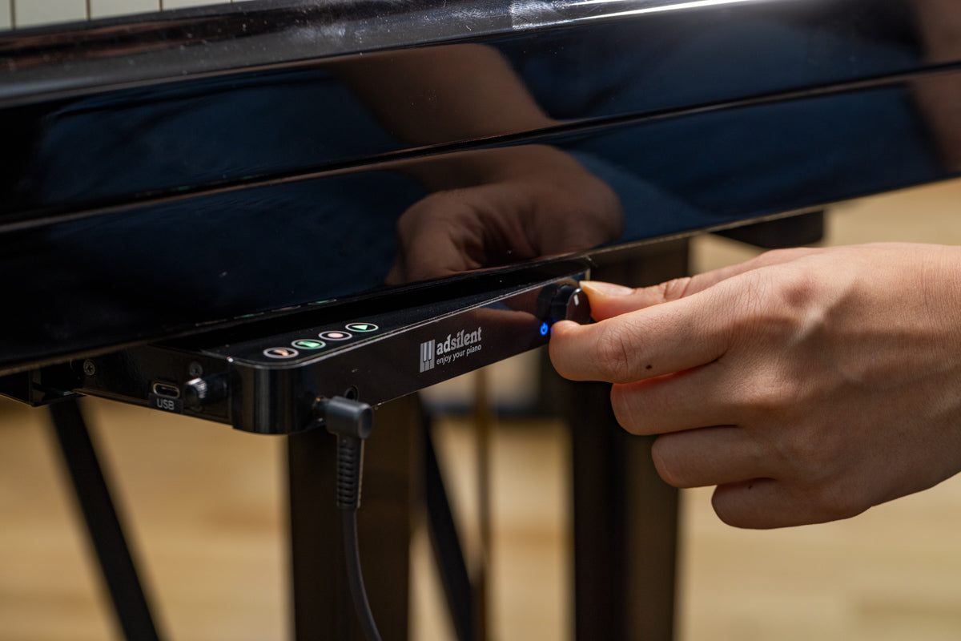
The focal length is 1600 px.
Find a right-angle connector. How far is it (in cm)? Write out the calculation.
Location: (347, 444)
Edge pixels: (344, 398), (351, 509)
Size in the image = √((351 - 344)² + (509 - 398)²) = 111 px
Real size ≈ 3.7 cm
Depth = focal length · real size / size in the image = 1600 · 3.7 / 111 = 53.3 cm
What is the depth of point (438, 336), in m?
0.575
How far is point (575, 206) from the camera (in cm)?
62.4
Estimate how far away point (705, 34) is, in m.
0.635
